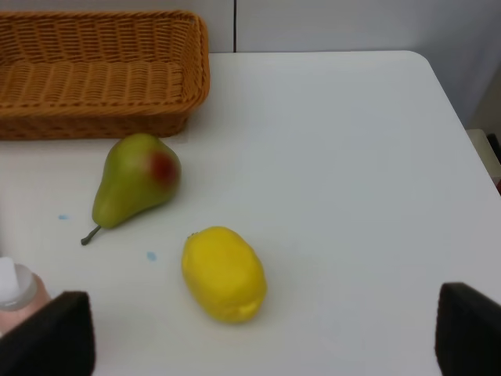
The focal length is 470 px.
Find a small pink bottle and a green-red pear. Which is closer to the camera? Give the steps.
Small pink bottle: at (14, 294), depth: about 28.6 cm
Green-red pear: at (135, 180), depth: about 43.2 cm
Comparison: 28.6 < 43.2
Answer: small pink bottle
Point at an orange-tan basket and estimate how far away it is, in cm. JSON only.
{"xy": [98, 74], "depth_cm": 61.8}
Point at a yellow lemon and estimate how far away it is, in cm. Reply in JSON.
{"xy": [225, 272], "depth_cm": 36.3}
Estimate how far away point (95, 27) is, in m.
0.60
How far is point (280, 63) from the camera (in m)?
0.65
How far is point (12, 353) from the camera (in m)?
0.09
